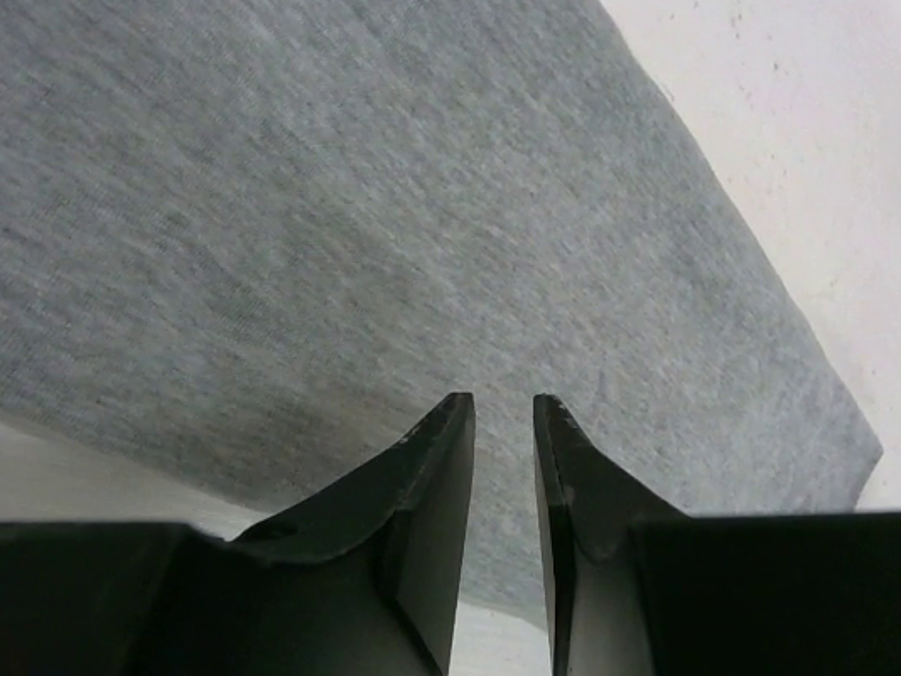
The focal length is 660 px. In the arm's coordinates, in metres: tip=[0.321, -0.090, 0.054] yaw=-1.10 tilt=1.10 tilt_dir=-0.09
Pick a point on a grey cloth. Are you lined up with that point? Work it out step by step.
Grey cloth: at (328, 174)
Spot straight below the gripper: (392, 394)
Gap right in the image ≈ -0.019 m
Gap up in the image ≈ 0.057 m
Image right, in the arm's axes = (cos(yaw), sin(yaw)) = (cos(-1.10), sin(-1.10)) = (0.454, -0.891)
Image up, in the arm's axes = (-sin(yaw), cos(yaw)) = (0.891, 0.454)
Move = gap right × image right + gap up × image up = -0.019 × (0.454, -0.891) + 0.057 × (0.891, 0.454) = (0.042, 0.043) m
New position = tip + move = (0.321, -0.090) + (0.042, 0.043) = (0.363, -0.047) m
Distance to move = √(0.042² + 0.043²) = 0.060 m
Lined up (within 0.02 m)? 0.060 ≥ 0.02, so no
